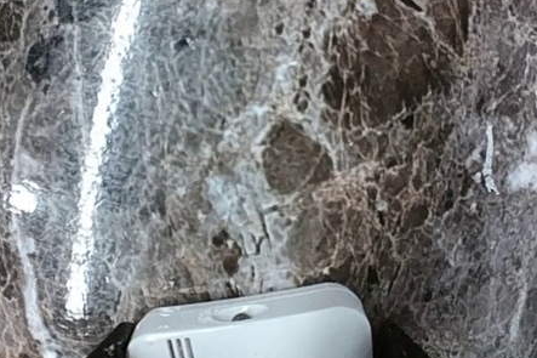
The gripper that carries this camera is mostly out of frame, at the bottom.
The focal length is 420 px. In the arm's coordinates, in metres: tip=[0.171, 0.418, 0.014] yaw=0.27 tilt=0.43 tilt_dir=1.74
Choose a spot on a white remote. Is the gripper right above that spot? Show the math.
White remote: pixel (252, 357)
Spot straight below the gripper: (256, 344)
Offset right in the picture ≈ -0.002 m
Offset up in the picture ≈ 0.005 m, after correcting for the viewing angle (in raw pixels, the point is below the landing spot)
Picture right, in the arm's axes = (cos(yaw), sin(yaw)) = (cos(0.27), sin(0.27)) = (0.964, 0.267)
Picture up, in the arm's axes = (-sin(yaw), cos(yaw)) = (-0.267, 0.964)
Move = offset right × picture right + offset up × picture up = -0.002 × (0.964, 0.267) + 0.005 × (-0.267, 0.964) = (-0.003, 0.004) m
Goal = tip + move = (0.171, 0.418) + (-0.003, 0.004) = (0.168, 0.422) m
Distance to move = √((-0.003)² + 0.004²) = 0.005 m
Lined up (within 0.02 m)? 0.005 < 0.02, so yes
